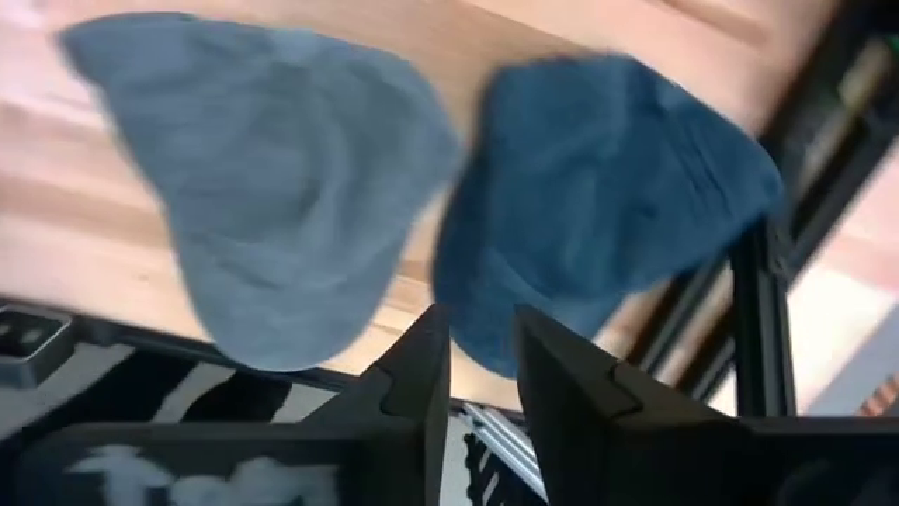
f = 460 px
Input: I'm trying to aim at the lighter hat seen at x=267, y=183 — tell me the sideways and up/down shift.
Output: 4.4 inches left and 0.0 inches up
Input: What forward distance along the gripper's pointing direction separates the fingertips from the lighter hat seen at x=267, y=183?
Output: 6.3 inches
